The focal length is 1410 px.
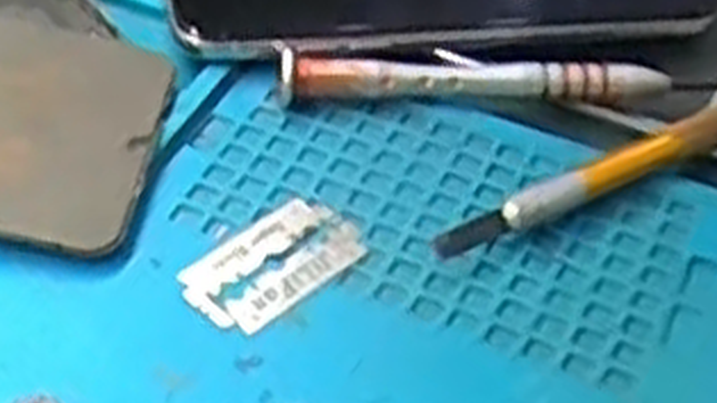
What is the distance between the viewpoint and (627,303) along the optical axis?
30.0 cm

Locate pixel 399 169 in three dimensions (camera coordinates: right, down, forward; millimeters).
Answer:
(9, -7, 325)

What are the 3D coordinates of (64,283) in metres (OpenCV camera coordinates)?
(-0.060, 0.017, 0.282)

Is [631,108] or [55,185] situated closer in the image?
[55,185]

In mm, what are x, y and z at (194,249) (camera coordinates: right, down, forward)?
(-35, 10, 296)

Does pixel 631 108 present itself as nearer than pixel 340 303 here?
No

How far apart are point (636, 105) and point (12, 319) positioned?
6.23 inches

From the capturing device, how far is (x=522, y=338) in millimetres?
290

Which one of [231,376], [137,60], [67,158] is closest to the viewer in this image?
[231,376]

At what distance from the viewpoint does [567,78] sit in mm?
340

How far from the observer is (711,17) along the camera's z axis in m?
0.37

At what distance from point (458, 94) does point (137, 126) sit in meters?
0.08

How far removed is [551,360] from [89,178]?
0.10m

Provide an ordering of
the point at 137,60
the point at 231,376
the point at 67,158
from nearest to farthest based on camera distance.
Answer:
the point at 231,376, the point at 67,158, the point at 137,60

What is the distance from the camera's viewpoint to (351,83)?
333mm

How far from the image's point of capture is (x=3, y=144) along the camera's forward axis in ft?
0.97

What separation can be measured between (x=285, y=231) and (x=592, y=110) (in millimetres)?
88

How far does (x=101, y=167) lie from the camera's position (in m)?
0.30

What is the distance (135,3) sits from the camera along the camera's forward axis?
1.160 ft

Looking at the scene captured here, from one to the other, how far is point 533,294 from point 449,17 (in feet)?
0.58

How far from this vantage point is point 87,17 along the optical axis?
13.34 inches

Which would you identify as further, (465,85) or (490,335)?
(465,85)

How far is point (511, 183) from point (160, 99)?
82 mm
